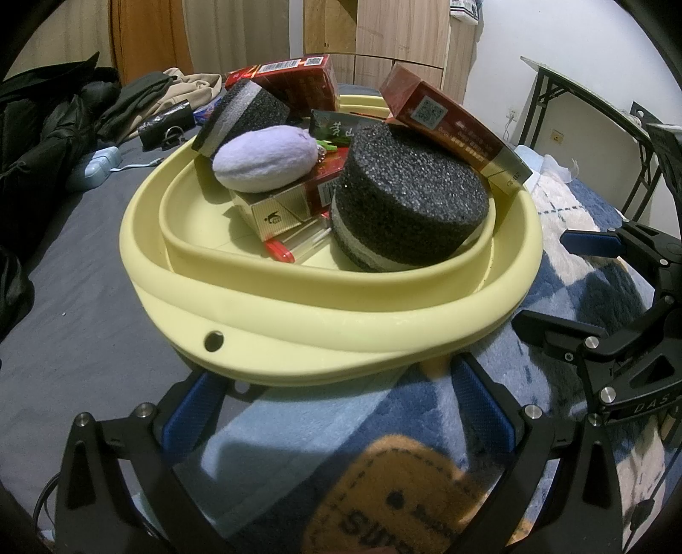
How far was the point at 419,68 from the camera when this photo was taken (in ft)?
3.72

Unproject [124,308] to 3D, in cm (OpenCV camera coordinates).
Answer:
(-13.8, 1.7, 13.0)

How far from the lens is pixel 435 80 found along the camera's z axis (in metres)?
1.14

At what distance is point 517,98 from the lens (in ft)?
3.52

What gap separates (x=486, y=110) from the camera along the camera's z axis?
4.289 feet

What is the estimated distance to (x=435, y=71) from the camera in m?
1.08

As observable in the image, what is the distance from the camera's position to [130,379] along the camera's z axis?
10.4cm

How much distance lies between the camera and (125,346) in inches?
4.50

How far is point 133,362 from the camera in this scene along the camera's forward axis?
110 mm

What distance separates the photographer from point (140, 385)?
4.06 inches
